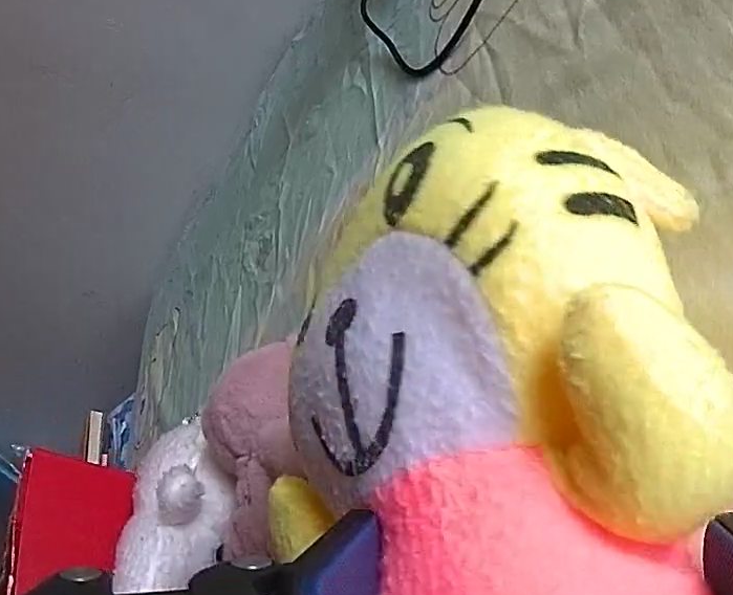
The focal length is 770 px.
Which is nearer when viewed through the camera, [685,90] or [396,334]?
[396,334]

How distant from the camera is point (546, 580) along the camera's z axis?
101 mm

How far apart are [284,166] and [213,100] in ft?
0.70

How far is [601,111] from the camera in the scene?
9.34 inches

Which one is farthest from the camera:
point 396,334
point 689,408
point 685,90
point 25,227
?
point 25,227

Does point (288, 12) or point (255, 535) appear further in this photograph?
point (288, 12)

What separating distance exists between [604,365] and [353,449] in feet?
0.18

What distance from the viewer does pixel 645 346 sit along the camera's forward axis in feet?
0.32

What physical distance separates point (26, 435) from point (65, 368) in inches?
8.37

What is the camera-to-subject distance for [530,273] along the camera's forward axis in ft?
0.38

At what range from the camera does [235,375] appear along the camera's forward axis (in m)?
0.33

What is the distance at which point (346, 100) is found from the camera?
47.6 cm

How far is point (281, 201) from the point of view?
0.53 m

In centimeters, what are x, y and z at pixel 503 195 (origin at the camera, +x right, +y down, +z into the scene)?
(2.2, -1.7, 12.5)

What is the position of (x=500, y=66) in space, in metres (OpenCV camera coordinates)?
(0.052, -0.095, 0.310)

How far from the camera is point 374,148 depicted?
1.340 ft

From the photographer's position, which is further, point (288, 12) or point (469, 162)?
point (288, 12)

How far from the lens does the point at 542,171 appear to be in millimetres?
127

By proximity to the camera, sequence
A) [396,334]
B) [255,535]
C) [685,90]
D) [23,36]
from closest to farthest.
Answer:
[396,334], [685,90], [255,535], [23,36]

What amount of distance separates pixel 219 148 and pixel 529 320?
2.270 ft

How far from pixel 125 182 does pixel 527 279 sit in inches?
29.28

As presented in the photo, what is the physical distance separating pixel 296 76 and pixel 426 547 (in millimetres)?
546

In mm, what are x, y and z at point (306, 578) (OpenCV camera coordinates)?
(-9, 38, 102)
